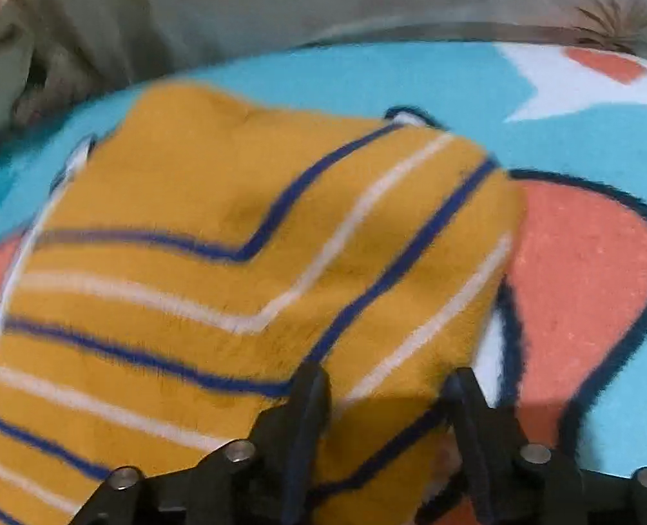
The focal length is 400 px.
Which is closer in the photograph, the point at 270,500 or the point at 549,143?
the point at 270,500

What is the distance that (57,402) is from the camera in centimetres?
11.4

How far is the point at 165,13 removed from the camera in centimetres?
27.4

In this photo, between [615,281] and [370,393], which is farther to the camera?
[615,281]

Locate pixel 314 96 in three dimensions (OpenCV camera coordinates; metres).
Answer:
(-0.009, -0.107, 0.241)

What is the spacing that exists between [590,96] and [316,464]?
0.241 m

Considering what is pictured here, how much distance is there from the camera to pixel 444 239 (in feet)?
0.386

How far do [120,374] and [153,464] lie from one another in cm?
3.2

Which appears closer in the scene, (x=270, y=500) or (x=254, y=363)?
(x=270, y=500)

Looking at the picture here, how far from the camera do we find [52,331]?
12.7 cm

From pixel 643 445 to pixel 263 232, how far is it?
0.530 ft

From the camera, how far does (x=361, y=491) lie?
89 millimetres

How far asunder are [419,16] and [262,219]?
201 mm

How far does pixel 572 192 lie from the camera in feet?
0.524

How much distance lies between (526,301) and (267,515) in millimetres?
127

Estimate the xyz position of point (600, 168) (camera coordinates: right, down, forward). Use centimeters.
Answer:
(13.8, -4.9, 16.0)

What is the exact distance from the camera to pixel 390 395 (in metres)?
0.100

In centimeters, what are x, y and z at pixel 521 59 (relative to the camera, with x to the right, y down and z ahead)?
(12.6, -13.7, 21.4)

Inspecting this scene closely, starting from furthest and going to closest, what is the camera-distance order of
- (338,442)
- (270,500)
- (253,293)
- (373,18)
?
(373,18) → (253,293) → (338,442) → (270,500)

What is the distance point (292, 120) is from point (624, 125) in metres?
0.182

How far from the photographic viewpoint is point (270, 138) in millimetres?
150

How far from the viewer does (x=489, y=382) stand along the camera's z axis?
5.24 inches

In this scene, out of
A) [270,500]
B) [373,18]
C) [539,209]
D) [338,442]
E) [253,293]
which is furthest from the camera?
[373,18]
